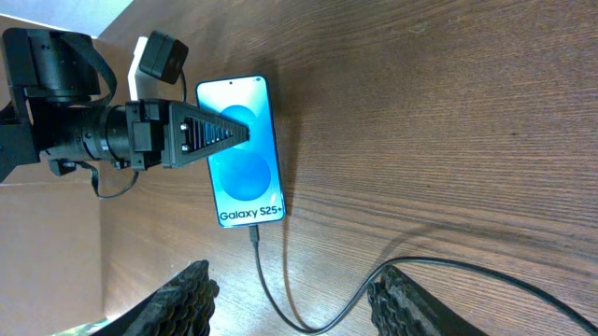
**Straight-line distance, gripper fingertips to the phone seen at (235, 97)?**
24.8 cm

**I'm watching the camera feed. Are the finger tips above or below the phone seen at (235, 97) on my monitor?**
below

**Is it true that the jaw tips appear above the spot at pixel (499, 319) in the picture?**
yes

